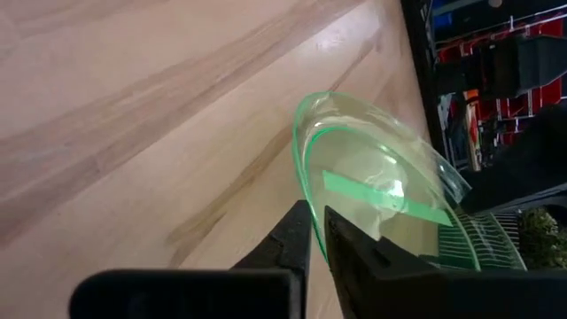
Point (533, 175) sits 18.4cm from the camera.
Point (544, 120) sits 18.4cm from the camera.
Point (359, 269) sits 6.6cm from the camera.
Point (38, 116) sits 8.6cm from the camera.
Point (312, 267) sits 19.6cm from the camera.
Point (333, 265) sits 8.9cm from the camera.
